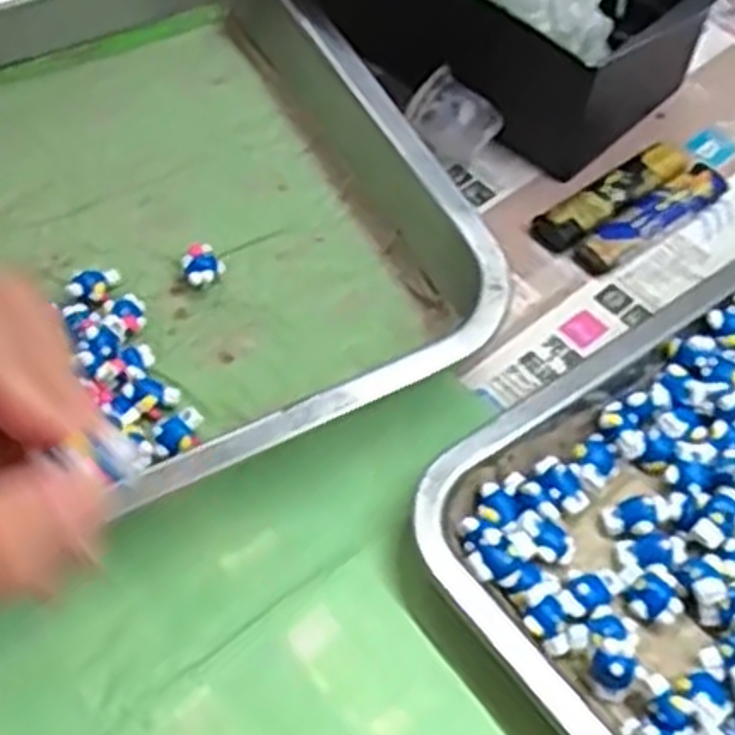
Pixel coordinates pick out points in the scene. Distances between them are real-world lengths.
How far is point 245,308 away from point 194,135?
100 millimetres

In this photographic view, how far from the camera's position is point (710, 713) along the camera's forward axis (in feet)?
1.106

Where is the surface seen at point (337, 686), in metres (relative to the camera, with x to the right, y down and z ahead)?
(-0.010, 0.104, 0.356)

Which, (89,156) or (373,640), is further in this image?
(89,156)

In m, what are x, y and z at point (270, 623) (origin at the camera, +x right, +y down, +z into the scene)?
(-0.033, 0.087, 0.368)

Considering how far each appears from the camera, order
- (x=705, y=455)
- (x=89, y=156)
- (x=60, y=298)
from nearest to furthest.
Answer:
(x=705, y=455) → (x=60, y=298) → (x=89, y=156)

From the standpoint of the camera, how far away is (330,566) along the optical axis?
1.247 feet

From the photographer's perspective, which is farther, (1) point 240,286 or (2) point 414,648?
(1) point 240,286

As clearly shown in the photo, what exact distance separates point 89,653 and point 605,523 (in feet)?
0.608

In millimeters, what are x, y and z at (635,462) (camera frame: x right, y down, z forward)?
(99, 35, 401)

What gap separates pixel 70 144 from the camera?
1.592 feet

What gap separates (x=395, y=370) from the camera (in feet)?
1.259

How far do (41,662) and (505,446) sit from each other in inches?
7.00

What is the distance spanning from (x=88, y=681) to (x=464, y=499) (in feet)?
0.466

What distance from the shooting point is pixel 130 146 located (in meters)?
0.487

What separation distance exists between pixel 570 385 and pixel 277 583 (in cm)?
13.1

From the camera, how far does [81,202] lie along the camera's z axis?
1.547 feet

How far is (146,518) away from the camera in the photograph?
0.394 m

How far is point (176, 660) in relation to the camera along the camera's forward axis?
360mm

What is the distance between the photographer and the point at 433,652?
1.182 feet

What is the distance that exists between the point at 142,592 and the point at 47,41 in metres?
0.279

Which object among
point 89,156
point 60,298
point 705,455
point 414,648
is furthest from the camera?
point 89,156

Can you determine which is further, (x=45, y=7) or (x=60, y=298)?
(x=45, y=7)
